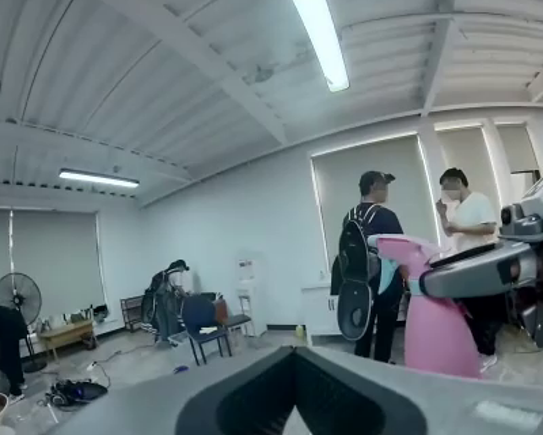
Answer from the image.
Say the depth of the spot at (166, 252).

3960 millimeters

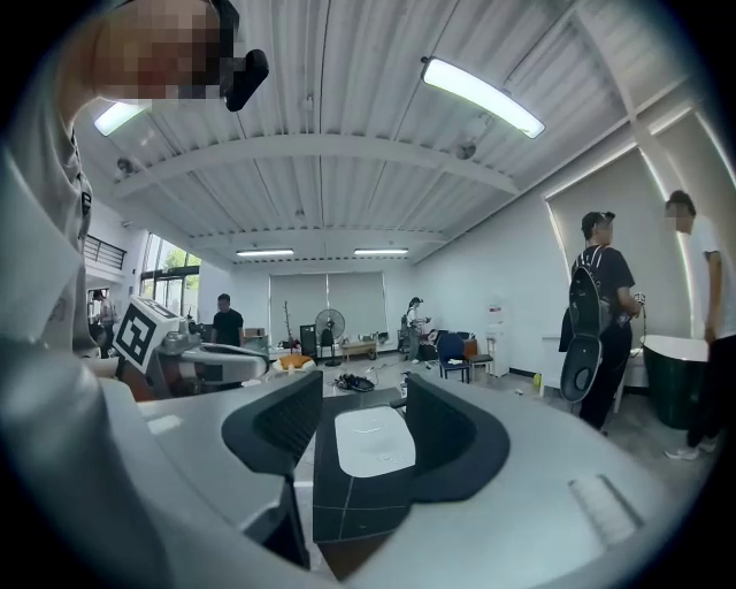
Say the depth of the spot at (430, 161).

1456 millimeters

